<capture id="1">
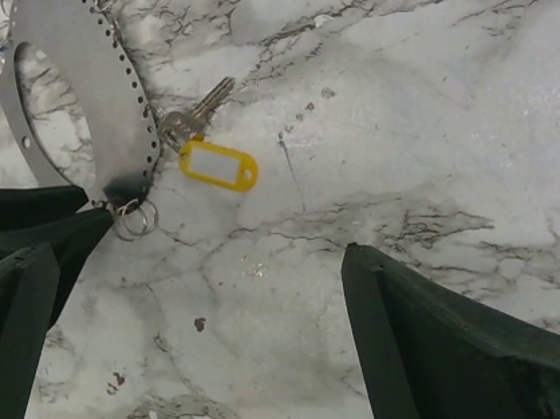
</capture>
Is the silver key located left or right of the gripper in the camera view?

left

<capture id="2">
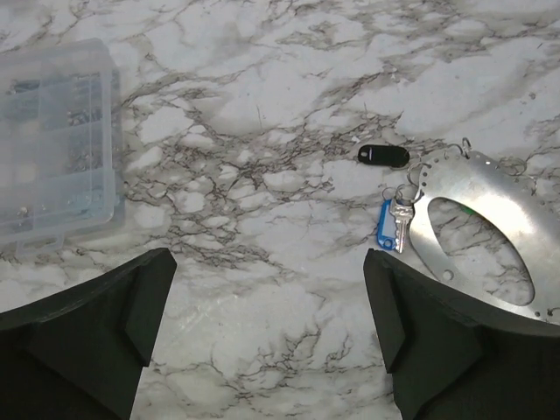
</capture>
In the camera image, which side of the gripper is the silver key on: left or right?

right

